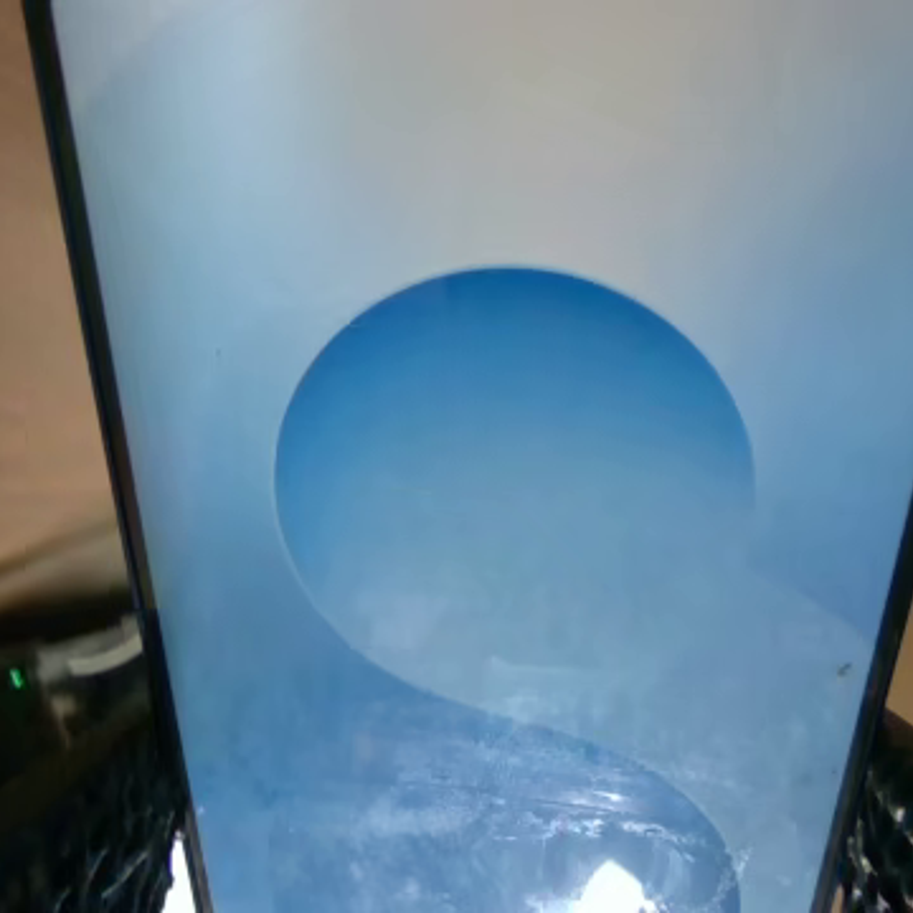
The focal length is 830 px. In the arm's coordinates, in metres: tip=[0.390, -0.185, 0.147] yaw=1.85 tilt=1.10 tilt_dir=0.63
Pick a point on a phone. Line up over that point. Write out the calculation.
Phone: pixel (538, 257)
Where the gripper would land: (510, 749)
Offset right in the image ~ 0.027 m
Offset up in the image ~ 0.034 m
Image right, in the arm's axes = (cos(yaw), sin(yaw)) = (cos(1.85), sin(1.85)) = (-0.276, 0.961)
Image up, in the arm's axes = (-sin(yaw), cos(yaw)) = (-0.961, -0.276)
Move = offset right * image right + offset up * image up = 0.027 * (-0.276, 0.961) + 0.034 * (-0.961, -0.276) = (-0.040, 0.017) m
New position = tip + move = (0.390, -0.185) + (-0.040, 0.017) = (0.350, -0.168) m
Distance to move = sqrt((-0.040)**2 + 0.017**2) = 0.043 m
Already lined up (within 0.02 m)? 0.043 >= 0.02, so no
